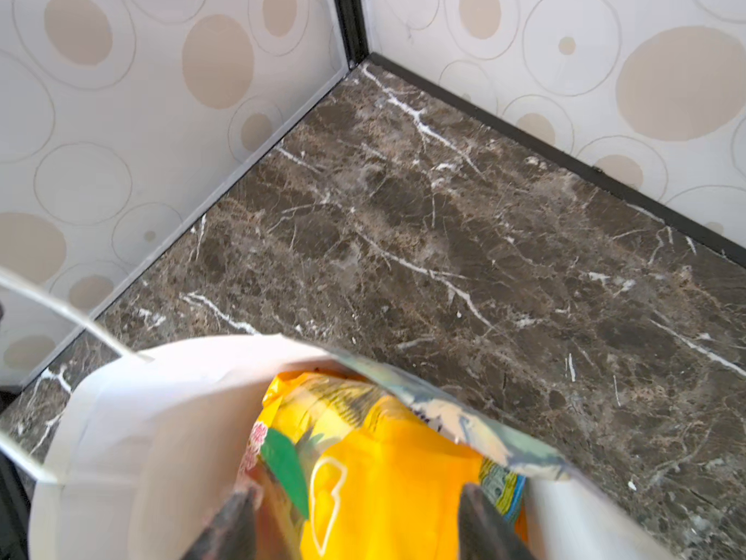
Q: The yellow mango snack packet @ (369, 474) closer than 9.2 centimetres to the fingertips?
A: yes
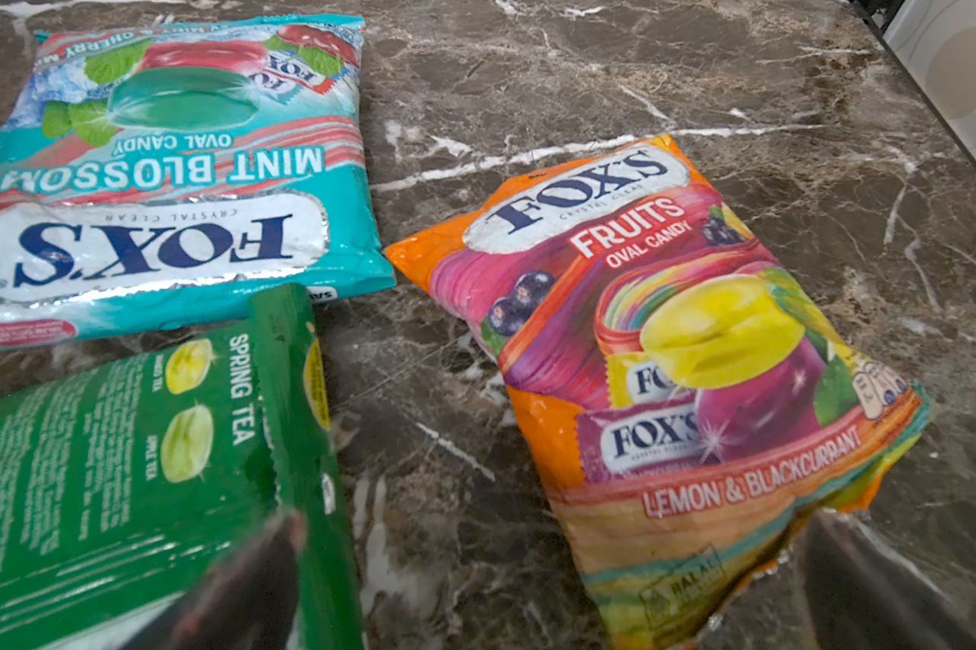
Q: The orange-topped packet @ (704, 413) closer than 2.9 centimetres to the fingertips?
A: no
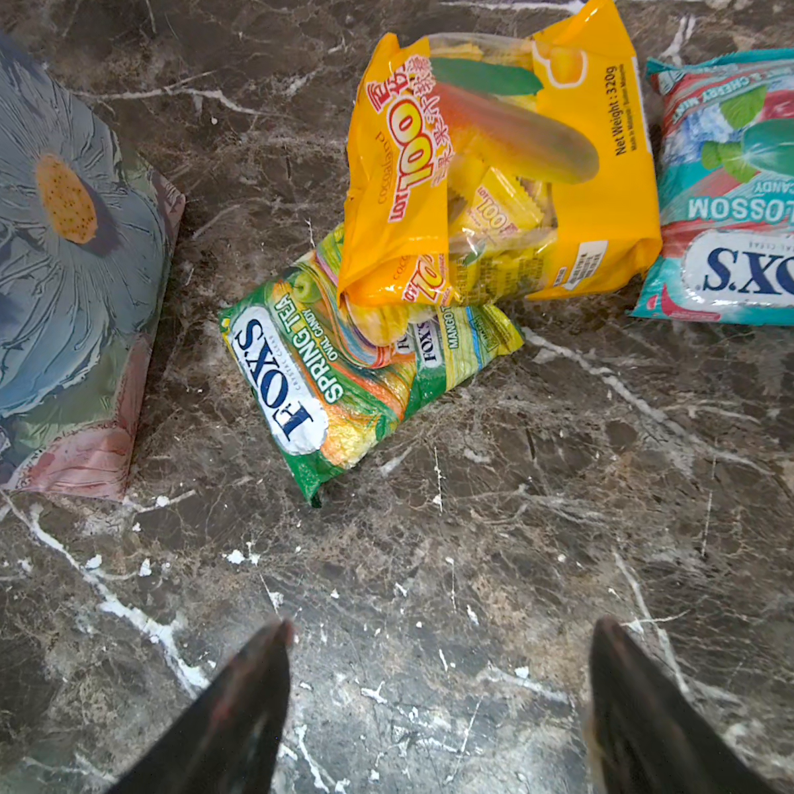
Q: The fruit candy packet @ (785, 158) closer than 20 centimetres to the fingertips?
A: no
